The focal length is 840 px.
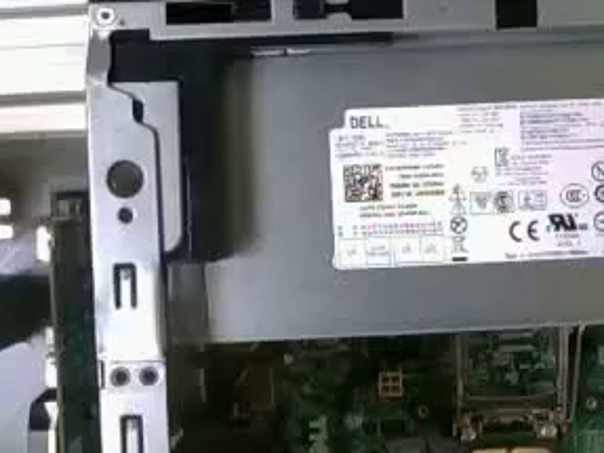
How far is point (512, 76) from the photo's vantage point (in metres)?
0.22

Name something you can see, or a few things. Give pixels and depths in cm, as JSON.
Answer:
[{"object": "dark strip", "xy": [70, 327], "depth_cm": 31.4}]

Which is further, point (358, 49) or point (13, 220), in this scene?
point (13, 220)

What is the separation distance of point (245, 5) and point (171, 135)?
3.8 cm

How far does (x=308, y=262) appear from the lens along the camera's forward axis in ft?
0.73

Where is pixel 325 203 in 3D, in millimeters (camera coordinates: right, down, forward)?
(6, -6, 222)

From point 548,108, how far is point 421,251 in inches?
2.01

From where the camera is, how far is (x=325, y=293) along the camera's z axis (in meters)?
0.22

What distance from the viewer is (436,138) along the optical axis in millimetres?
220

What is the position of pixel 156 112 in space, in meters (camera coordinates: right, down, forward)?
(-0.036, -0.028, 0.211)

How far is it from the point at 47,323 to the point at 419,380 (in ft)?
0.55

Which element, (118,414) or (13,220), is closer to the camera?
(118,414)

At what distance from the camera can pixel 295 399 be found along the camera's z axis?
1.209ft

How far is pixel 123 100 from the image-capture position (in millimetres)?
211

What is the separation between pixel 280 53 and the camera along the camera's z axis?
221mm

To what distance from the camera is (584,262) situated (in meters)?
0.22

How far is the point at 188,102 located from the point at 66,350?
0.14 metres
